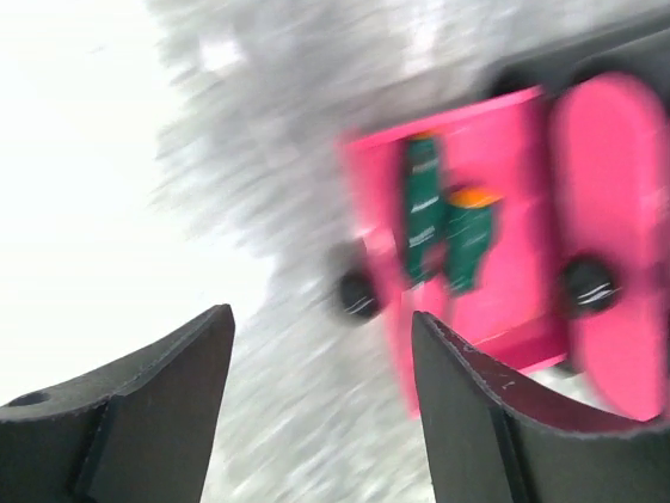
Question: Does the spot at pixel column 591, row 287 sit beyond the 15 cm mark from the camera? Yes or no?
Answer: Yes

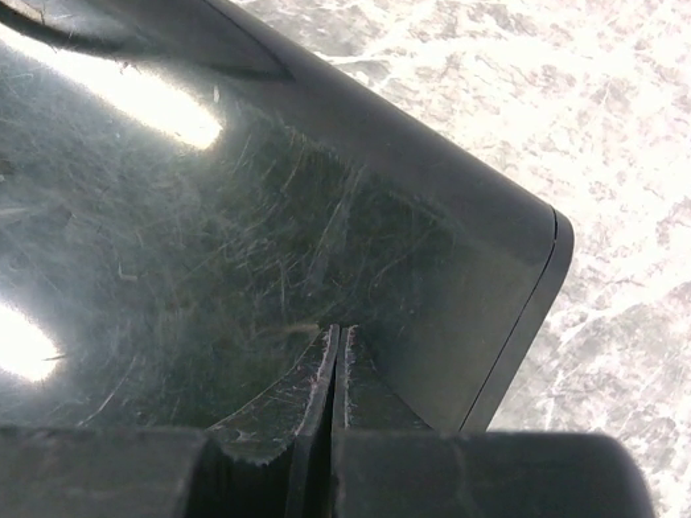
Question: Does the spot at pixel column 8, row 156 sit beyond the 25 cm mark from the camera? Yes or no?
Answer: No

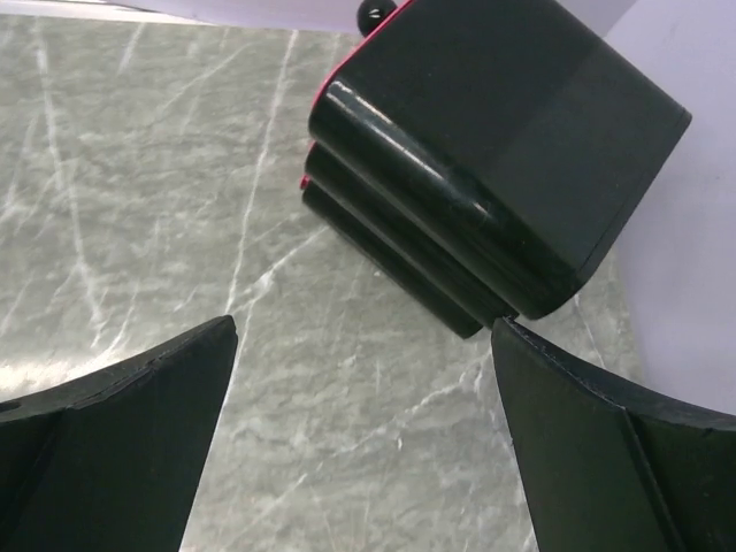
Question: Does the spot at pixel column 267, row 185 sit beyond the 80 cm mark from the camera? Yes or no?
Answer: No

